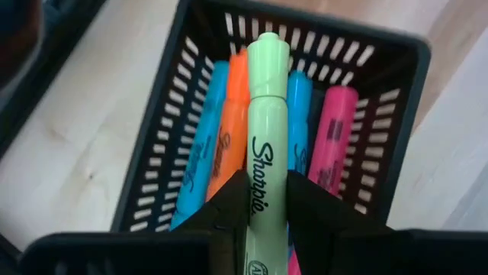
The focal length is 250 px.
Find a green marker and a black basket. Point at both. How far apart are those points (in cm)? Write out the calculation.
Green marker: at (268, 52), depth ~ 9.0 cm
Black basket: at (371, 59), depth ~ 11.5 cm
Offset across the image ~ 5.1 cm
Depth offset = 11.5 - 9.0 = 2.5 cm
Distance = sqrt(offset across the image**2 + depth offset**2) = sqrt(5.1**2 + 2.5**2) = 5.7 cm
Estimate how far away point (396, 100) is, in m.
0.11
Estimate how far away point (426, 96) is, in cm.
14.9
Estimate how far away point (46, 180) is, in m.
0.17
